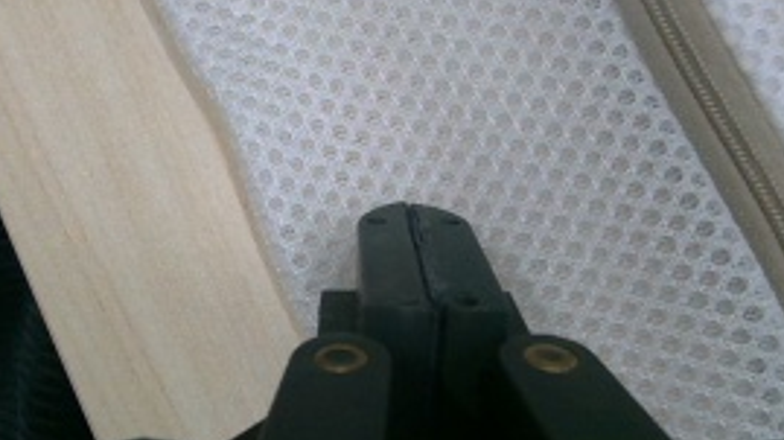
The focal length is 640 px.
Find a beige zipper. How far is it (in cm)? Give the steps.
Location: (683, 59)
Endpoints: (709, 169), (776, 133)
Apparent span = √((776 - 709)² + (169 - 133)²) = 76 px
Real span ≈ 1.3 cm
Distance = focal length · real span / apparent span = 640 · 1.3 / 76 = 10.9 cm
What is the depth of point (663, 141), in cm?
10.9
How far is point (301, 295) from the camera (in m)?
0.11
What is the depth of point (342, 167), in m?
0.12
